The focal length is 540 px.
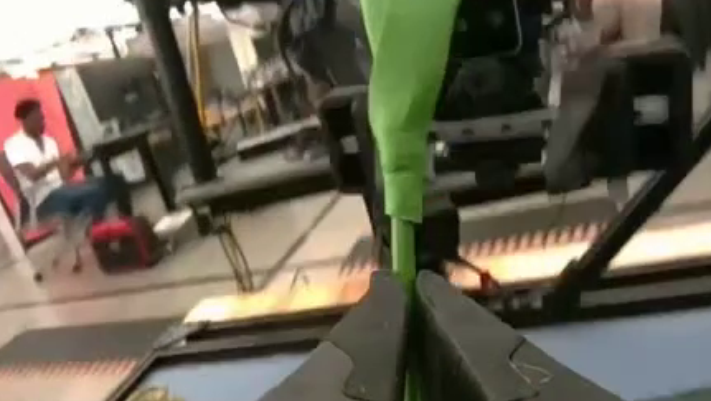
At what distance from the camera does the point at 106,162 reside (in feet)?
13.03

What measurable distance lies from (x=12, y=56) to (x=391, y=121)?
5.35 m

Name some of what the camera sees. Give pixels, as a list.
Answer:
- thin green stem [396,230]

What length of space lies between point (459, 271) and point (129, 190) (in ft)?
13.57

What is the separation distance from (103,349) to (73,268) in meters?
1.93

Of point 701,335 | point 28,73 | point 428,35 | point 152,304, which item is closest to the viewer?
point 428,35

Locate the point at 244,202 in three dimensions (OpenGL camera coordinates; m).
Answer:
(-0.206, -0.003, -0.997)

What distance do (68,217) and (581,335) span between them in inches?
177.64

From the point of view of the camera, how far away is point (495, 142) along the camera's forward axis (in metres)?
0.28

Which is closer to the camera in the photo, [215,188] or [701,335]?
[701,335]

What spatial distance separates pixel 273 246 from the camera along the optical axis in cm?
358.5

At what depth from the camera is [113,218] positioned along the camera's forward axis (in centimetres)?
401.0

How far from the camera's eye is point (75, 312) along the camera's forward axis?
11.537ft

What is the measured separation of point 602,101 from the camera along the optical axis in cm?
24.2

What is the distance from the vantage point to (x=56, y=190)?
4201mm

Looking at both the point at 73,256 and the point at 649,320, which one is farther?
the point at 73,256

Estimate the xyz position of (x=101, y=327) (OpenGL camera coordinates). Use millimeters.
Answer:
(-1504, -752, -3160)

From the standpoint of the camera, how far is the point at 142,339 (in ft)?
9.39
